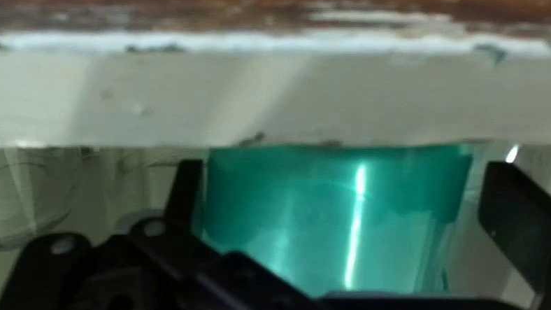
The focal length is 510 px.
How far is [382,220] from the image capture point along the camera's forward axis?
0.462 feet

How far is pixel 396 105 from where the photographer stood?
87mm

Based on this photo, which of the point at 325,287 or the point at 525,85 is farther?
the point at 325,287

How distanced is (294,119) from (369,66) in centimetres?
1.5

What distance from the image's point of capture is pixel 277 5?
3.54 inches

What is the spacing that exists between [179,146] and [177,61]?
0.02 m

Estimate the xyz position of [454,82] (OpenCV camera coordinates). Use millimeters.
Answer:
(29, -12, 85)

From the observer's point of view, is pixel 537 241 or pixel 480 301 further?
pixel 537 241

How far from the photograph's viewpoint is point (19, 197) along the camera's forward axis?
0.752 ft

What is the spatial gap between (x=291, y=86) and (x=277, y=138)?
0.01m

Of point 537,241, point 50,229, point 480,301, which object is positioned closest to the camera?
point 480,301

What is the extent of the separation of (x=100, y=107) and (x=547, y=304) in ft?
0.26

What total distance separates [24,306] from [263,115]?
53 mm

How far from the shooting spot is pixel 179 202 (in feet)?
0.42

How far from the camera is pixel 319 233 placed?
0.14 m

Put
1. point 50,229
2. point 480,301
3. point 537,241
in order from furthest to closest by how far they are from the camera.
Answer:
point 50,229, point 537,241, point 480,301

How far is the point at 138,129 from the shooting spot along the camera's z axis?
0.09m

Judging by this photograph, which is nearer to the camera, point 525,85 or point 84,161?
point 525,85

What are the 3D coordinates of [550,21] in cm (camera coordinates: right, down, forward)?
(4.7, -2.3, 9.0)

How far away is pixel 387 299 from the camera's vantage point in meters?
0.10

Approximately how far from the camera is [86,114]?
0.08m

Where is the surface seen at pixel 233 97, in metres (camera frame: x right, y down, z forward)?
(-0.007, -0.009, 0.084)
